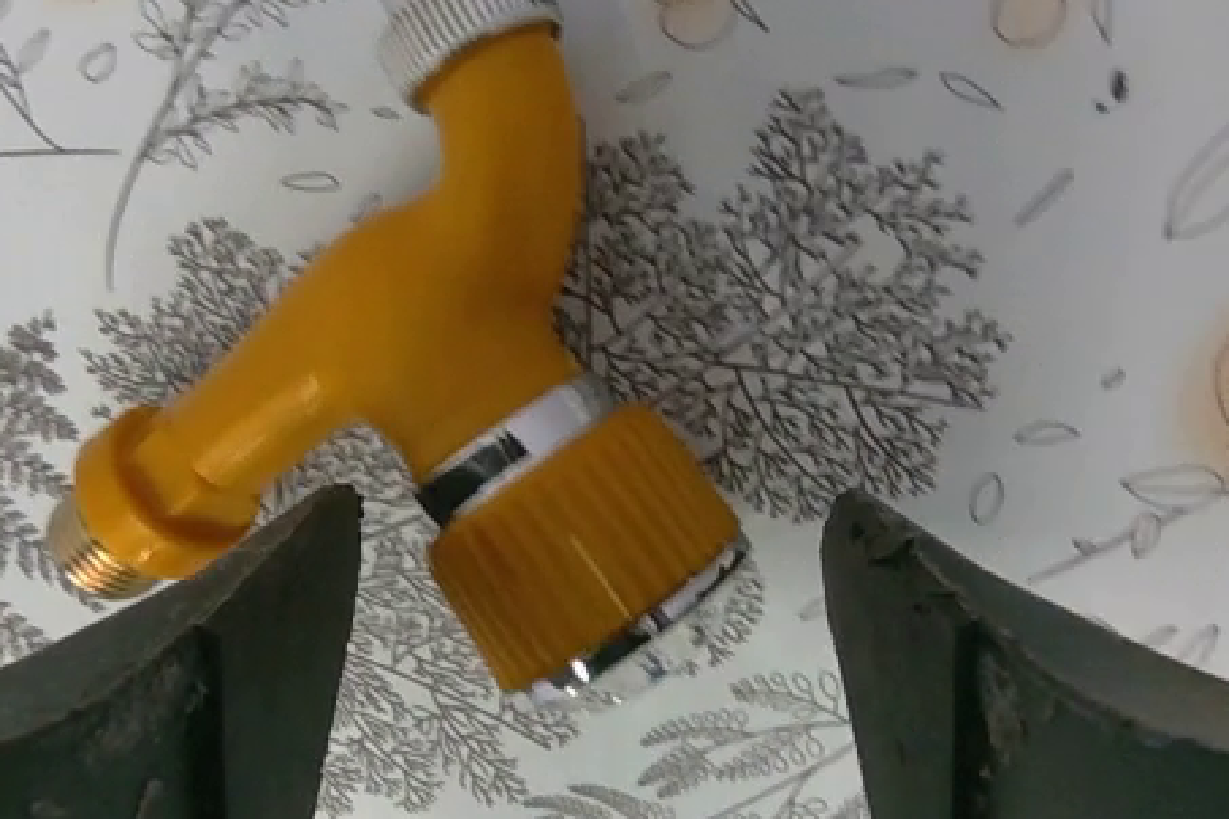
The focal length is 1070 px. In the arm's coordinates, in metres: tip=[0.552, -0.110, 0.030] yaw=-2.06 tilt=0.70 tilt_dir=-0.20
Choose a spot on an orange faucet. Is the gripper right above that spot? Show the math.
Orange faucet: at (587, 541)
Going straight down, the gripper lands at: (588, 514)
Error right in the image ≈ 0.005 m
Error up in the image ≈ 0.004 m
Image right, in the arm's axes = (cos(yaw), sin(yaw)) = (cos(-2.06), sin(-2.06)) = (-0.470, -0.883)
Image up, in the arm's axes = (-sin(yaw), cos(yaw)) = (0.883, -0.470)
Move = error right · image right + error up · image up = 0.005 · (-0.470, -0.883) + 0.004 · (0.883, -0.470) = (0.001, -0.006) m
Target = tip + move = (0.552, -0.110) + (0.001, -0.006) = (0.553, -0.116) m
Distance to move = √(0.001² + (-0.006)²) = 0.006 m
Lined up (within 0.02 m)? 0.006 < 0.02, so yes
